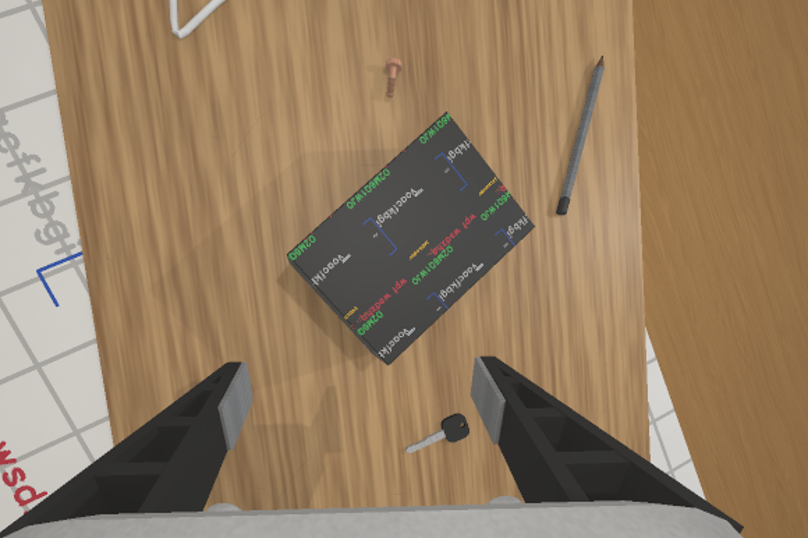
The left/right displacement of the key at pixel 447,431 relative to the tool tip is 69 millimeters right.
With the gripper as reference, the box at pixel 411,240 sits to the right.
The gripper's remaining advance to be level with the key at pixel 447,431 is 143 millimeters.
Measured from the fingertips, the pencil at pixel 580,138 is 300 millimeters away.
